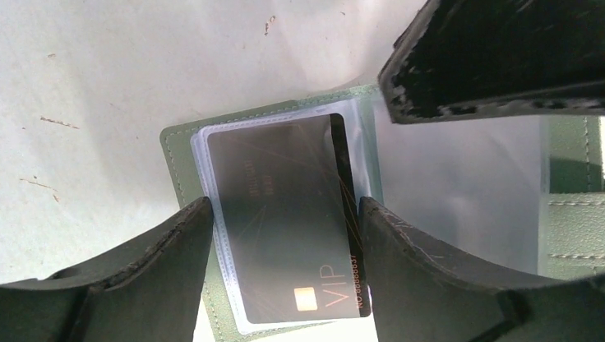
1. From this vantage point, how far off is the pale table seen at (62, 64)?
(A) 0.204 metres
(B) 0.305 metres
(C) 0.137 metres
(C)
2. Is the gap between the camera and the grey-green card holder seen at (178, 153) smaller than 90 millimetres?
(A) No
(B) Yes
(A)
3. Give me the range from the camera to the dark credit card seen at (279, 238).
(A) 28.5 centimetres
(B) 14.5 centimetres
(B)
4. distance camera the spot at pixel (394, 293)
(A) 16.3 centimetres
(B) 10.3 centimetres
(B)
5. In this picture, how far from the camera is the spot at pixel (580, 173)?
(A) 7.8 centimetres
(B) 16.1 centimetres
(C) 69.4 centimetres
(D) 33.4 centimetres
(B)
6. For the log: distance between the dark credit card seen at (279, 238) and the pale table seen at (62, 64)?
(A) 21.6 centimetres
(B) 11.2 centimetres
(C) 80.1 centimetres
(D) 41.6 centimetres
(B)
